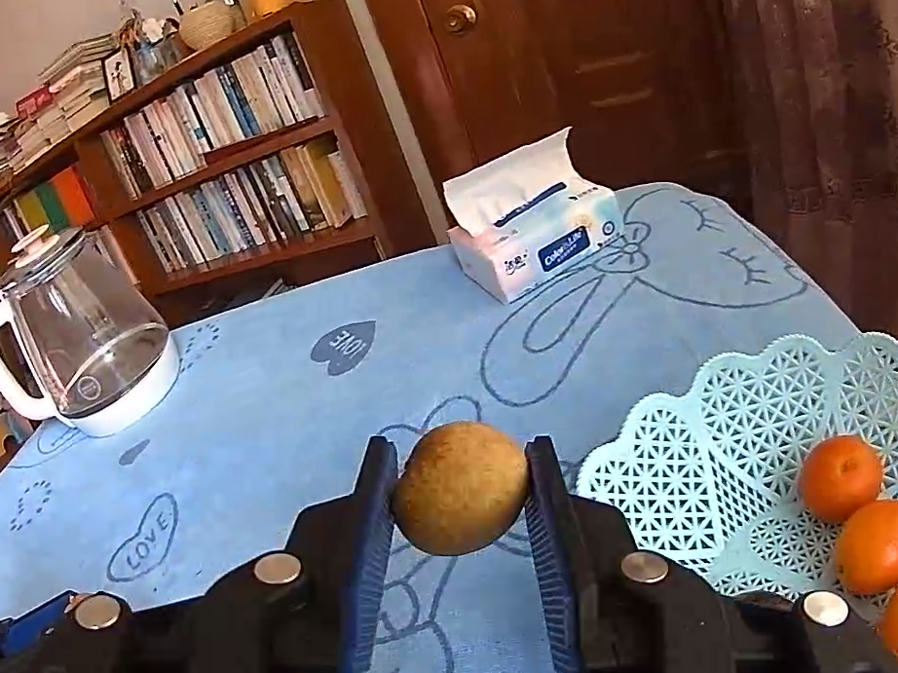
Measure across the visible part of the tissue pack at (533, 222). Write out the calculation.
Actual size: about 10.6 cm
Opposite edges: (501, 157), (559, 273)
Apparent size = sqrt((559 - 501)^2 + (273 - 157)^2) = 130 px
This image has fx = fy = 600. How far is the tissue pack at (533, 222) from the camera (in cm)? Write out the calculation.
Depth = focal length * actual size / apparent size = 600 * 10.6 / 130 = 48.9 cm
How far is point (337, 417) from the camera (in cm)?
42.7
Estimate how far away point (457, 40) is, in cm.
130.5
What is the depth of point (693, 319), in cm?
37.8
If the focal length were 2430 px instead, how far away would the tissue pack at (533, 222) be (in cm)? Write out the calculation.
Depth = focal length * actual size / apparent size = 2430 * 10.6 / 130 = 198.1 cm
